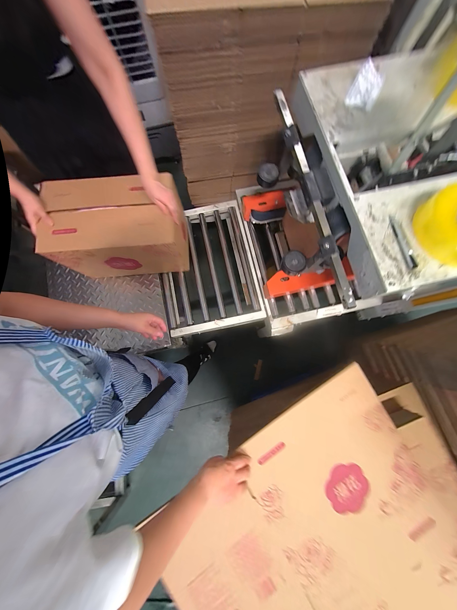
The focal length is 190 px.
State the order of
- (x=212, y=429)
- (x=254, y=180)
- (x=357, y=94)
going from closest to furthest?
(x=357, y=94), (x=254, y=180), (x=212, y=429)

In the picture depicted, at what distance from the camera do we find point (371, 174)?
1.842 ft

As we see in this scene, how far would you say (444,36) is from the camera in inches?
19.94

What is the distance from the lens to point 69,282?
86.4cm

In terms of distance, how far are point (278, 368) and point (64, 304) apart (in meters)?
1.10

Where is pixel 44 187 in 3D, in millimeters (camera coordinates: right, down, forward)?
(-590, -378, 621)

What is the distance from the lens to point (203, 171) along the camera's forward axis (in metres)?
1.00

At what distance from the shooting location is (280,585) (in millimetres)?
472

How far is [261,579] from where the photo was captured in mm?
469

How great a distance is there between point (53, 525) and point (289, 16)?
1091 millimetres

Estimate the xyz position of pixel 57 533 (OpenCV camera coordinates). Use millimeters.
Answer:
(-140, 187, 158)

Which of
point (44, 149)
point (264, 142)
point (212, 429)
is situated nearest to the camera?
point (44, 149)

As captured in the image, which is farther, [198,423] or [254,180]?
[198,423]

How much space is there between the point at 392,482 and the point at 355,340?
598mm

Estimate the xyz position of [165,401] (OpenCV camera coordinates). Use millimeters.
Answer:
(-182, 282, 564)

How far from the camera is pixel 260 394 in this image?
119.8 centimetres

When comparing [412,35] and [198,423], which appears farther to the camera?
[198,423]

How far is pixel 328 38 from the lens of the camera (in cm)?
58.3

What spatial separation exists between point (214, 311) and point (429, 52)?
48.91 inches

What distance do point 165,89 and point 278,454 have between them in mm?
1591

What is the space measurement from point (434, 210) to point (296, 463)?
0.71 meters

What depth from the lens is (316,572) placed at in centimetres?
48.1

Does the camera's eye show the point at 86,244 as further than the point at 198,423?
No
